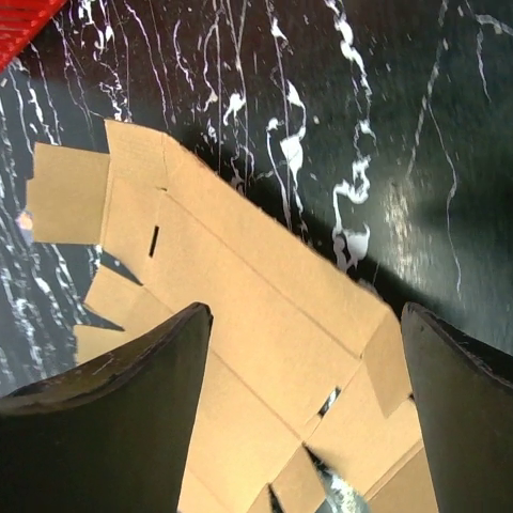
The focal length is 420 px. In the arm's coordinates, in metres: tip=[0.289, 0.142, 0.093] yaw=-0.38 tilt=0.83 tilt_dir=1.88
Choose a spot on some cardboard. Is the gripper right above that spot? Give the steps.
Cardboard: pixel (299, 333)
Going straight down, the gripper lands at: (399, 264)
Gap right in the image ~ -0.062 m
Gap up in the image ~ -0.054 m
Image right, in the arm's axes = (cos(yaw), sin(yaw)) = (cos(-0.38), sin(-0.38)) = (0.929, -0.371)
Image up, in the arm's axes = (-sin(yaw), cos(yaw)) = (0.371, 0.929)
Move = gap right * image right + gap up * image up = -0.062 * (0.929, -0.371) + (-0.054) * (0.371, 0.929) = (-0.078, -0.027) m
New position = tip + move = (0.289, 0.142) + (-0.078, -0.027) = (0.211, 0.115) m
Distance to move = sqrt((-0.078)**2 + (-0.027)**2) = 0.083 m
Lined up (within 0.02 m)? 0.083 >= 0.02, so no
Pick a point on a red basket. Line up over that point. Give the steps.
Red basket: pixel (0, 26)
Going straight down, the gripper lands at: (399, 264)
Gap right in the image ~ -0.280 m
Gap up in the image ~ 0.142 m
Image right, in the arm's axes = (cos(yaw), sin(yaw)) = (cos(-0.38), sin(-0.38)) = (0.929, -0.371)
Image up, in the arm's axes = (-sin(yaw), cos(yaw)) = (0.371, 0.929)
Move = gap right * image right + gap up * image up = -0.280 * (0.929, -0.371) + 0.142 * (0.371, 0.929) = (-0.207, 0.236) m
New position = tip + move = (0.289, 0.142) + (-0.207, 0.236) = (0.082, 0.378) m
Distance to move = sqrt((-0.207)**2 + 0.236**2) = 0.314 m
Lined up already (within 0.02 m)? 0.314 >= 0.02, so no
